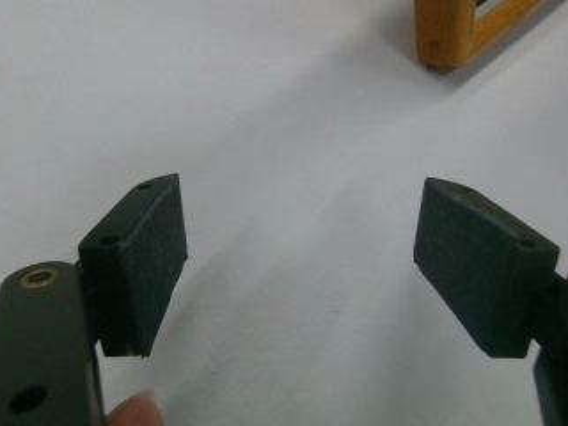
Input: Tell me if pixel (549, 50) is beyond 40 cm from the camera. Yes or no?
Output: No.
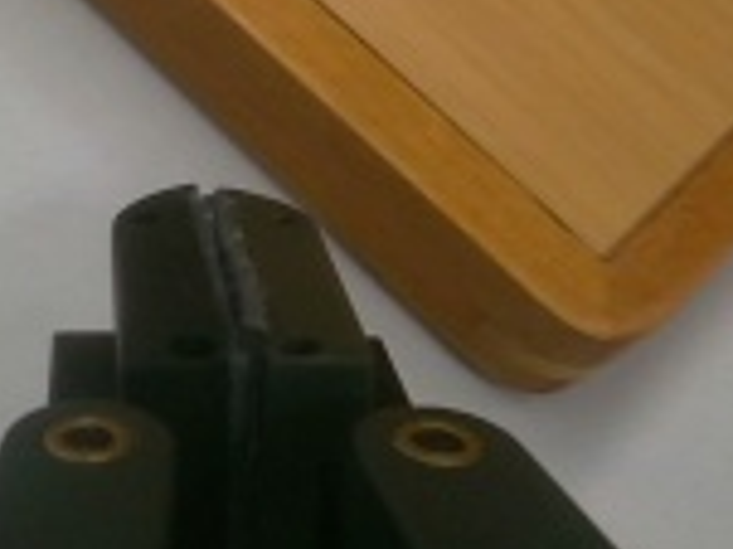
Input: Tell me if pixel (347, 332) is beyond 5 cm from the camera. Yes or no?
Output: Yes.
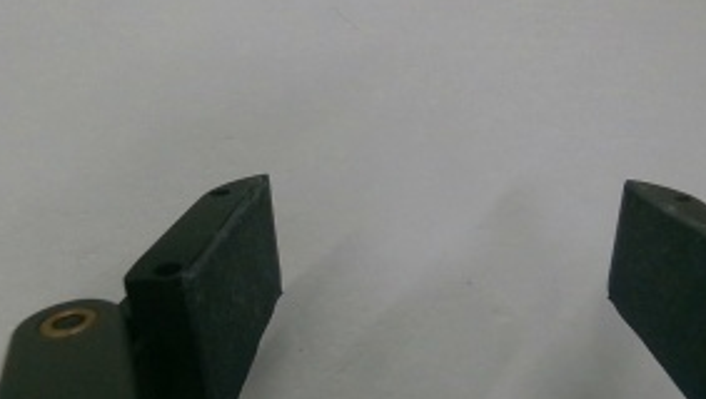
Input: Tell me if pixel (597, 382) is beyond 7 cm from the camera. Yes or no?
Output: Yes.
